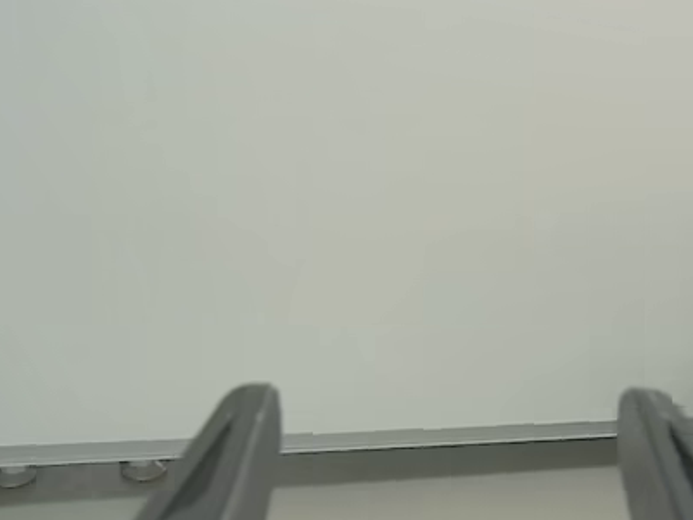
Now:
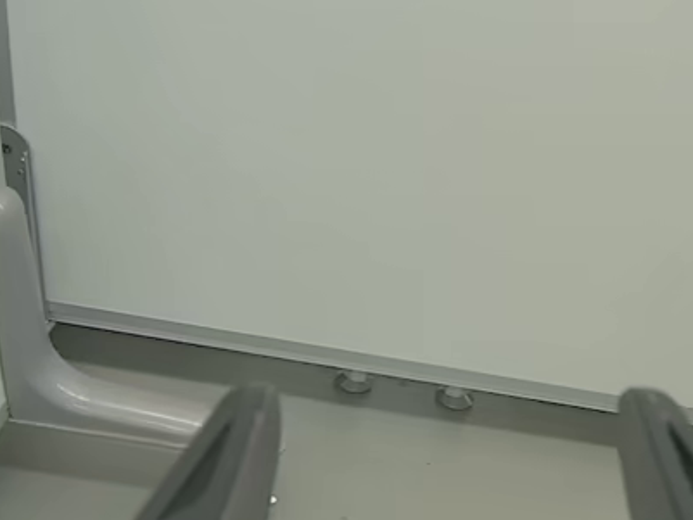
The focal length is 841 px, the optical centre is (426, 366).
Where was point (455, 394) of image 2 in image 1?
[142, 465]
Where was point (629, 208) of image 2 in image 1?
[282, 230]
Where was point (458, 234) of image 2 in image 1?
[85, 288]
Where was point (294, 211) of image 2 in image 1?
out of view
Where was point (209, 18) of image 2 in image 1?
out of view
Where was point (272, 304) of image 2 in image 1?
out of view
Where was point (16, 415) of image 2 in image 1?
out of view
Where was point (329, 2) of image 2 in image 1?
out of view
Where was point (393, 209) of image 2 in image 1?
out of view
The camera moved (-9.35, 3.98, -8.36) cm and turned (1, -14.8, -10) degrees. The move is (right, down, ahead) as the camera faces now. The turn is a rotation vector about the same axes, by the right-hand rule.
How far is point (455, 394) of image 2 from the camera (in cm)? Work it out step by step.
Same point in image 1: (142, 465)
Lens distortion: small
Without the rotation = (142, 465) rotated by (-1, 14.8, 10) degrees = (355, 444)
Parallax in x = 355 − 455 = -100 px
Pixels from centre = 355 − 426 = -71 px
Depth = (focal length × move right − pixels from centre × move ahead) ÷ parallax = (841 × (-9.35) − (-71) × (-8.36)) ÷ (-100) = (-7863.35 − 593.56) ÷ (-100) = -8456.91 ÷ (-100) = 84.6 cm
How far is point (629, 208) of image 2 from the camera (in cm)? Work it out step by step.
Same point in image 1: (282, 230)
Lens distortion: small
Without the rotation = (282, 230) rotated by (-1, 14.8, 10) degrees = (524, 242)
Parallax in x = 524 − 629 = -105 px
Pixels from centre = 524 − 426 = 98 px
Depth = (focal length × move right − pixels from centre × move ahead) ÷ parallax = (841 × (-9.35) − 98 × (-8.36)) ÷ (-105) = (-7863.35 − (-819.28)) ÷ (-105) = -7044.07 ÷ (-105) = 67.1 cm
